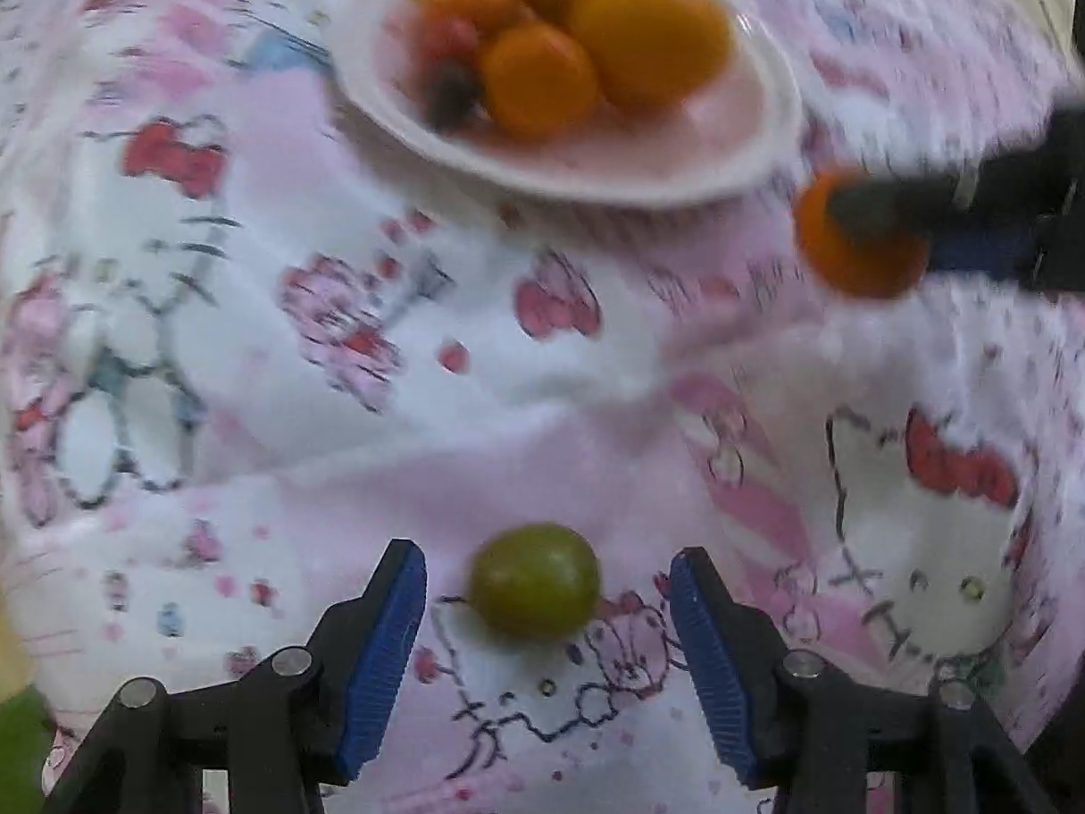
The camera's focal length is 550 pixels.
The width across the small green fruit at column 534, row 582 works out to 1.3 inches.
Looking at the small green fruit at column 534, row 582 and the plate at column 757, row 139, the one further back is the plate.
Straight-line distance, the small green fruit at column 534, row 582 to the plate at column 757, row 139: 7.3 inches.
